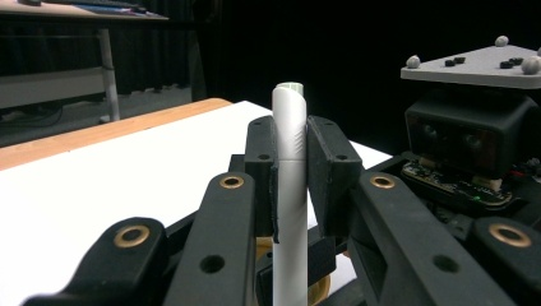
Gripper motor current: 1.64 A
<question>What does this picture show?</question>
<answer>A black robotic gripper holds a white, cylindrical, pen-like object upright above a white surface.</answer>
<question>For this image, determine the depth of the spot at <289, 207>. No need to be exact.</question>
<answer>Close to 9 centimeters.</answer>
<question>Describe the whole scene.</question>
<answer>Two black gripper fingers clasp an upright white cylindrical object in the middle of the view. Behind them is a white surface with a wooden edge, and on the right is a dark device with an exposed circuit board below a grey plate carrying small round balls. The background is mostly dark, with part of another table at the upper left.</answer>
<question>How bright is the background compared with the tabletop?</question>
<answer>Much darker</answer>
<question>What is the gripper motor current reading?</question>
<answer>1.64 A</answer>
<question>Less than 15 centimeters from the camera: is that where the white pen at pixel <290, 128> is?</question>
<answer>Yes.</answer>
